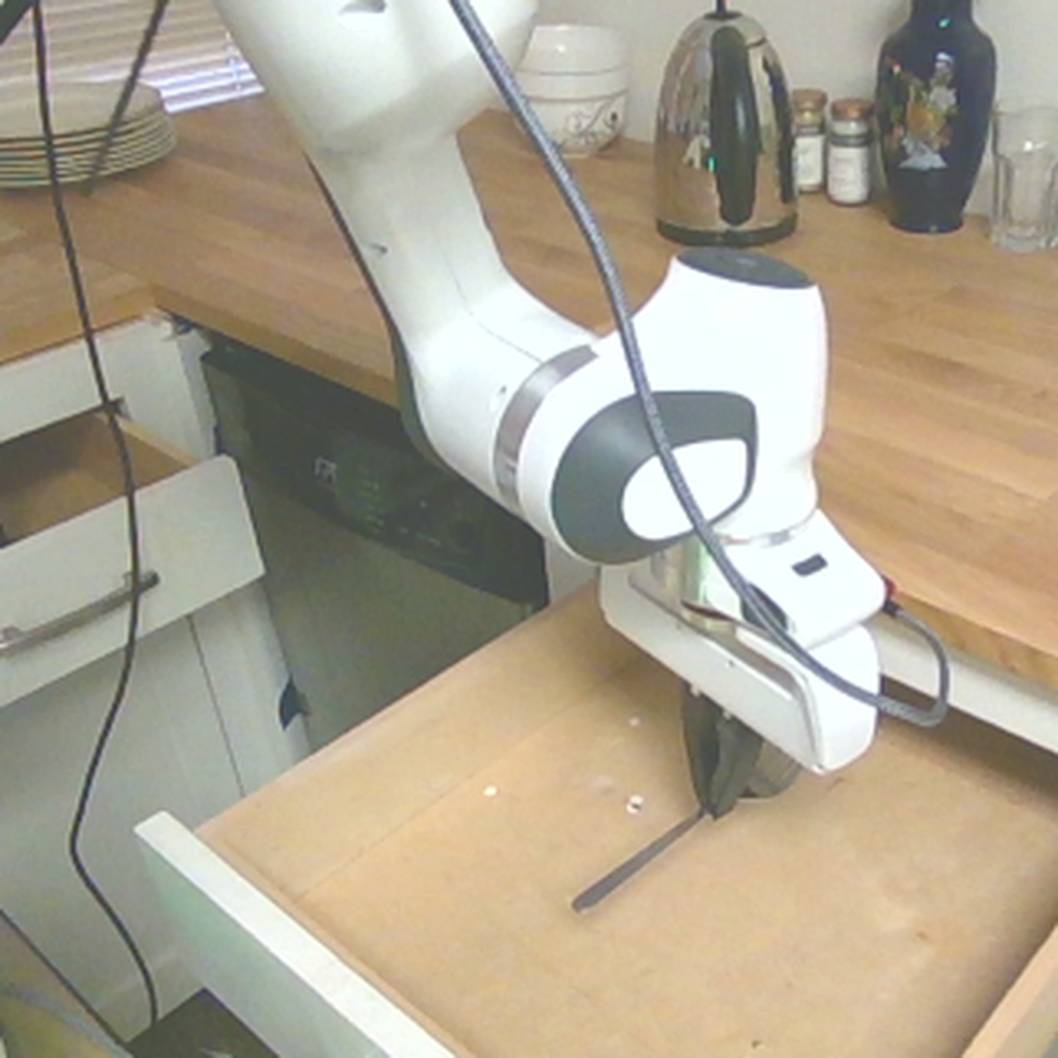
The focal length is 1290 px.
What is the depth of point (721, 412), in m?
0.584
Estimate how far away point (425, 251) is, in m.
0.587
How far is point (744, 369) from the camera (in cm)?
60.1
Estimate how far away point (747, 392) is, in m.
0.603
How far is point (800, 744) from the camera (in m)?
0.684
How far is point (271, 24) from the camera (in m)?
0.422
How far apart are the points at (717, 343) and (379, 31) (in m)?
0.220
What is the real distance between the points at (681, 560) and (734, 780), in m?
0.165
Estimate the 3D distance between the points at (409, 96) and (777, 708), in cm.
37.6
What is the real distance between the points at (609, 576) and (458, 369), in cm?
19.8
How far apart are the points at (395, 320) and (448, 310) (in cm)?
2.6
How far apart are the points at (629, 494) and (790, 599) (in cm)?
11.8
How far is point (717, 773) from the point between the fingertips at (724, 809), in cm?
3.9
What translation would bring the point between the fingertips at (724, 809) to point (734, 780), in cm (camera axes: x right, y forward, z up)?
0.6, -3.1, 2.4
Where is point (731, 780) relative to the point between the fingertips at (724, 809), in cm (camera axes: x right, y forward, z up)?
0.4, -3.4, 2.5
